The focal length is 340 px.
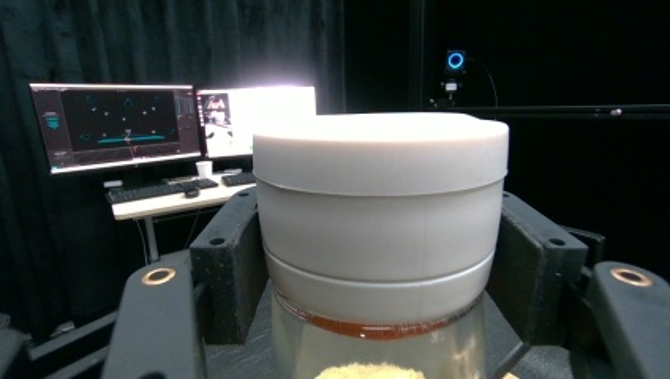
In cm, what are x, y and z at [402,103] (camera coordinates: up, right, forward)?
(37.1, 28.7, 147.1)

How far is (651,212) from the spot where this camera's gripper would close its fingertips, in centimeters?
113.3

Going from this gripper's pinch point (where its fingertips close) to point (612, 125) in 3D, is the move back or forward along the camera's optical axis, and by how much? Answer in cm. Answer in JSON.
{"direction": "forward", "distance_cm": 81.1}

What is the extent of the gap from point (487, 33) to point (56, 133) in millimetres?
1616

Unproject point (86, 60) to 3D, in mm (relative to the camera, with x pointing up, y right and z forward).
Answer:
(546, -1052, 1437)

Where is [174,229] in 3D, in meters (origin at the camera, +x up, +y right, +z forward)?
(-0.184, -0.739, 1.576)

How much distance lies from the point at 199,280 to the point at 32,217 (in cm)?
184.5

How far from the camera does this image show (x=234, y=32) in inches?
68.14

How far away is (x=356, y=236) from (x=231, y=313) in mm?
32

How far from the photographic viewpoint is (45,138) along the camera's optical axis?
1243 mm

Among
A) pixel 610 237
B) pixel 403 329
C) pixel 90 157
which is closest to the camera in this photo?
pixel 403 329

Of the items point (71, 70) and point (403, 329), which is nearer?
point (403, 329)

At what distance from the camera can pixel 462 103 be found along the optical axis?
1.34m

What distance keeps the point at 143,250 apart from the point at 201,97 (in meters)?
0.74

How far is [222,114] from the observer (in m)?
1.61

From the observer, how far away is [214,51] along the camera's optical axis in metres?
1.69

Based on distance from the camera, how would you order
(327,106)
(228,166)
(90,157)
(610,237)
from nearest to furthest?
(610,237) < (90,157) < (228,166) < (327,106)

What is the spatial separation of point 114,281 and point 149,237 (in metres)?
0.36

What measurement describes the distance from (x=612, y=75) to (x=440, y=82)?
55.5 cm

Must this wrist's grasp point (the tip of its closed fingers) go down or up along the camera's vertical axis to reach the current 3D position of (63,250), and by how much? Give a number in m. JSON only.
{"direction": "down", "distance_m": 0.255}

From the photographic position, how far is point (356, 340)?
6.6 centimetres

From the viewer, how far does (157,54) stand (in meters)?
1.57

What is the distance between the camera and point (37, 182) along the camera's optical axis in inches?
55.33

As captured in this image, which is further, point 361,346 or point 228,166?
point 228,166

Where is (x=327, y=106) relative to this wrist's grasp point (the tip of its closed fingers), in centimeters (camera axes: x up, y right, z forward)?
(52.1, -5.4, 200.5)

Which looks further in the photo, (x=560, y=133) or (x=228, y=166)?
(x=228, y=166)

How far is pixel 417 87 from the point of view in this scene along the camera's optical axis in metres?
1.36
